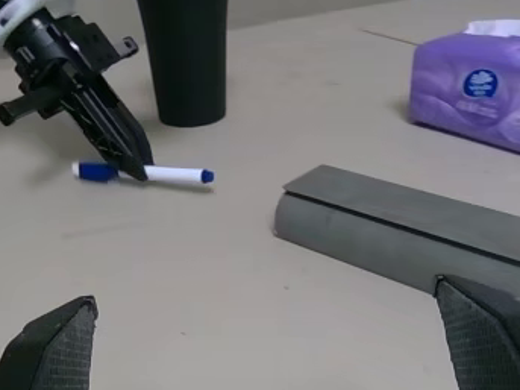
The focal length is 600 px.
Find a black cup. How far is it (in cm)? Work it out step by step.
Location: (184, 43)
Edge pixels: (147, 45), (226, 45)
Size in the image = 226 − 147 = 79 px
Physical size ≈ 6.4 cm
Depth = focal length × physical size / size in the image = 600 × 6.4 / 79 = 48.6 cm
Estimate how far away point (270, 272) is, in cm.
32.2
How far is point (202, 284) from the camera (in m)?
0.318
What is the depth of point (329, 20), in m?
0.821
